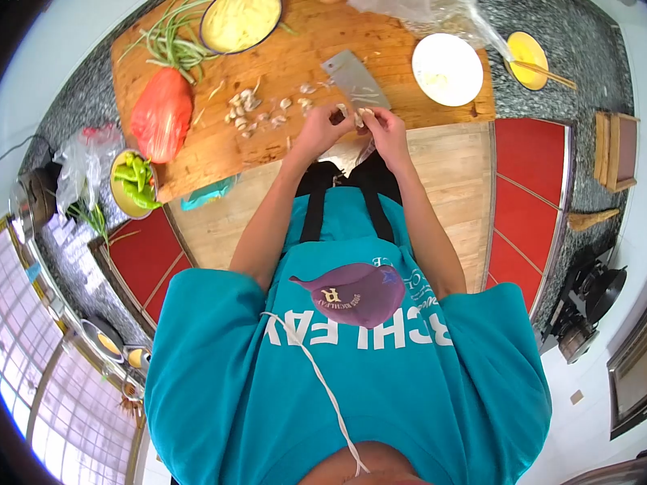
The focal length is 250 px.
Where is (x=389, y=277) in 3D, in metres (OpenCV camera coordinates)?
(0.080, 0.043, 0.291)

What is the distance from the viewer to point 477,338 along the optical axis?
0.233 metres

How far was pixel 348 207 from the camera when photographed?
467mm

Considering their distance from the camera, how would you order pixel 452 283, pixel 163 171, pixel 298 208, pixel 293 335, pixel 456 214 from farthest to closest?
pixel 456 214 > pixel 163 171 > pixel 298 208 > pixel 452 283 > pixel 293 335

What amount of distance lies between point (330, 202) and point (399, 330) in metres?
0.300

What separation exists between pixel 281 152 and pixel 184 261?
1.262 meters

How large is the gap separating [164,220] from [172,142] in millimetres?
1104

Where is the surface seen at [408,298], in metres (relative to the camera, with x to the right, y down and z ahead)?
(0.095, 0.064, 0.263)

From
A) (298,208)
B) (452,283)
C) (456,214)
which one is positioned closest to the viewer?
(452,283)

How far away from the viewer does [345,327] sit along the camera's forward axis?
0.827 ft

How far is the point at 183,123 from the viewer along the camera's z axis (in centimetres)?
42.8

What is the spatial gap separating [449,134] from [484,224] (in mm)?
664

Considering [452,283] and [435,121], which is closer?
[452,283]

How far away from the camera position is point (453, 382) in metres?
0.180

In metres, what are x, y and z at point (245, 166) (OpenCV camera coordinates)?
(-0.189, -0.177, 0.551)

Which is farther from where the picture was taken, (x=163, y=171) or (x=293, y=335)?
(x=163, y=171)

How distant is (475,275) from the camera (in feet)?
5.125

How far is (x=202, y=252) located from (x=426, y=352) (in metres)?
1.639

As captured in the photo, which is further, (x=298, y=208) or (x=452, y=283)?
(x=298, y=208)

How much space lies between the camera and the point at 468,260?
1520 mm

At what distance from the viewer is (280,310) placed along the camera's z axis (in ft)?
0.908

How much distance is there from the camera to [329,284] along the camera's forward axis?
30.8 cm

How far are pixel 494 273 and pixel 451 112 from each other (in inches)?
56.96
